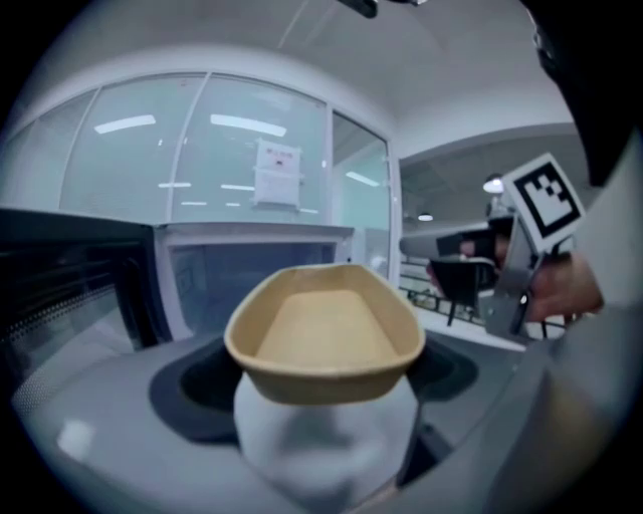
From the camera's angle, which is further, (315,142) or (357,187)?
(357,187)

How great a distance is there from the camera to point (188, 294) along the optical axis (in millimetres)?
282

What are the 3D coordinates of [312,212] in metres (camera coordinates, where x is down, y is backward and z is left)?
(-0.346, -1.136, 0.078)

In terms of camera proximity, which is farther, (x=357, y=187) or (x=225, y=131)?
(x=357, y=187)

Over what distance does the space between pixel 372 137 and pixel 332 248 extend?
1.964 metres

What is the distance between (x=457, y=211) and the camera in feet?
12.977

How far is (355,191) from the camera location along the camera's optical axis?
1519mm

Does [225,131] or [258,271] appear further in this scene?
[225,131]

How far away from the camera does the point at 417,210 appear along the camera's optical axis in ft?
15.041

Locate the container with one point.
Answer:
(327,336)

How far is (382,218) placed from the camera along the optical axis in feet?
5.576

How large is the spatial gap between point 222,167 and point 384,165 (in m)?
1.736

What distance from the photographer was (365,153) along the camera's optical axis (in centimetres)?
151.5

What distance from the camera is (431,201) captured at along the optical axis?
15.397 feet

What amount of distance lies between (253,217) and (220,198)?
24.4 cm

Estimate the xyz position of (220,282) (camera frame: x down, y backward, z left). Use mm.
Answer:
(78, -407, 312)

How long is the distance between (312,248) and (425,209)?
6201mm

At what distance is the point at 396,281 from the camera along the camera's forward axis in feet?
5.577
